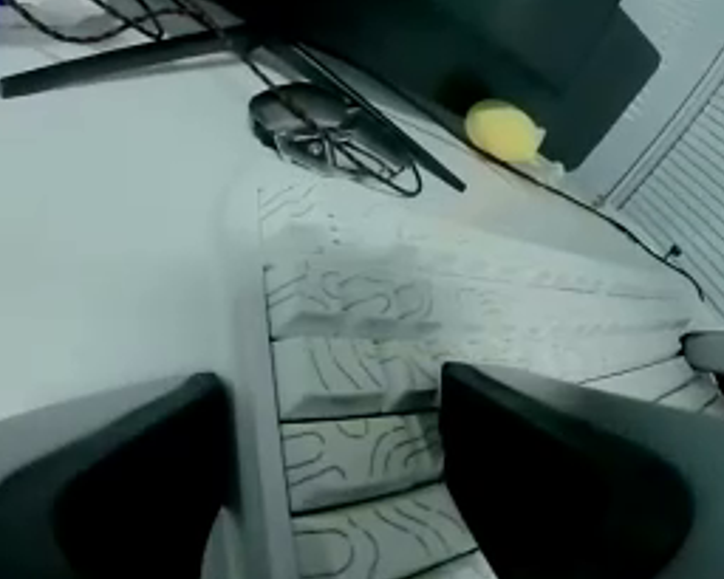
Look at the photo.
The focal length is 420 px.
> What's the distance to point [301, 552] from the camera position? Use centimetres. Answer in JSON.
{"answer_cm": 8.9}
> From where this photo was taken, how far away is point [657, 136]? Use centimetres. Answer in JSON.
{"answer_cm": 75.4}
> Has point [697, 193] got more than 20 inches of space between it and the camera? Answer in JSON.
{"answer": true}
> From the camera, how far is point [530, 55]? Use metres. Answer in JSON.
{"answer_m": 0.349}
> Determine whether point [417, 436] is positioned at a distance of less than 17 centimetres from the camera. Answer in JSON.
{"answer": true}
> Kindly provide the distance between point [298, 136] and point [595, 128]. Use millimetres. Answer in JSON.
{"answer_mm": 579}
